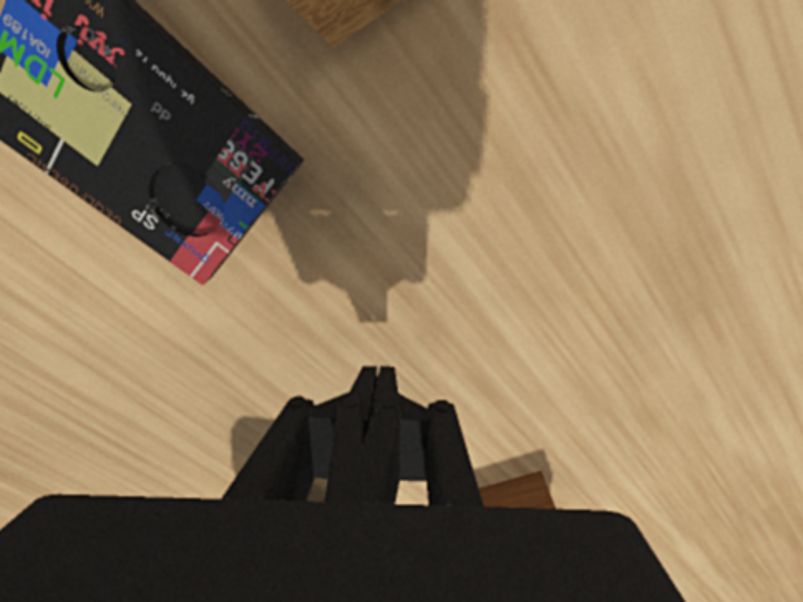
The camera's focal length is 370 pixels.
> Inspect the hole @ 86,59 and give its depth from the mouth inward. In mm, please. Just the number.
3
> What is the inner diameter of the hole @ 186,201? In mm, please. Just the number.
24
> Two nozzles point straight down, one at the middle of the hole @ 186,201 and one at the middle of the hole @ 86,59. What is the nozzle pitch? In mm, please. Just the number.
43
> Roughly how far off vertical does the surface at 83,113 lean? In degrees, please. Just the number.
90
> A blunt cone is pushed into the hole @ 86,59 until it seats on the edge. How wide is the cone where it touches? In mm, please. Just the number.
16
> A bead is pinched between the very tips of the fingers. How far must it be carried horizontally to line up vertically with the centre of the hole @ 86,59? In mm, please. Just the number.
131
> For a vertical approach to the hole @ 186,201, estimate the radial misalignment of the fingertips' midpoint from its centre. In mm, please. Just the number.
90
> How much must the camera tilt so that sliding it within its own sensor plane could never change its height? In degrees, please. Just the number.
26
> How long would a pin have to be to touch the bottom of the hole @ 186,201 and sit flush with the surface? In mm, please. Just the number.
3
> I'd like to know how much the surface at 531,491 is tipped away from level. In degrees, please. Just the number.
90
